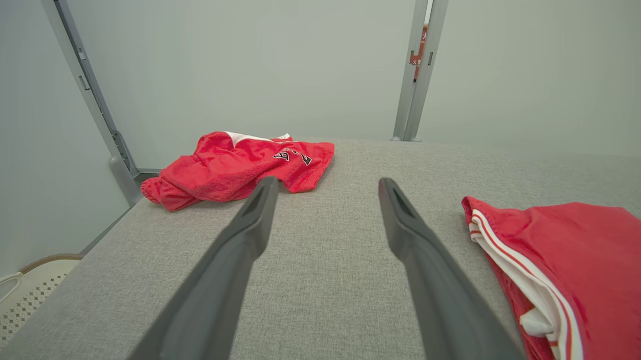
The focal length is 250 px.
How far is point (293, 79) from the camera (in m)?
0.726
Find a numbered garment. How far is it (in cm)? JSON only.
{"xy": [217, 175], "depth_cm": 29.7}
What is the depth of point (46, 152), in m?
0.493
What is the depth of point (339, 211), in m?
0.301
